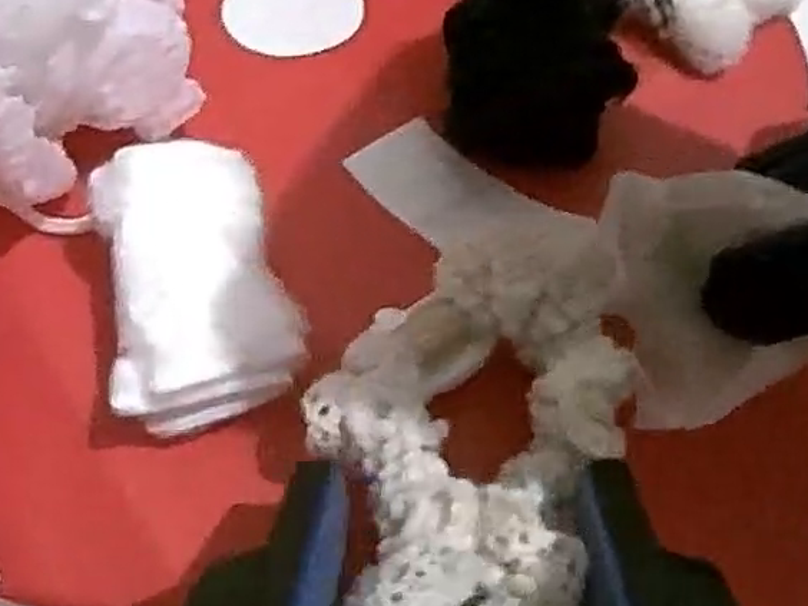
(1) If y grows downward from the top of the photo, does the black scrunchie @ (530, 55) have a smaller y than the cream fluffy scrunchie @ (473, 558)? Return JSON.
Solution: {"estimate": "yes"}
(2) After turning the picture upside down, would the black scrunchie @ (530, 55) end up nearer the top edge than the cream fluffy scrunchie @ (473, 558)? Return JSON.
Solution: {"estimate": "no"}
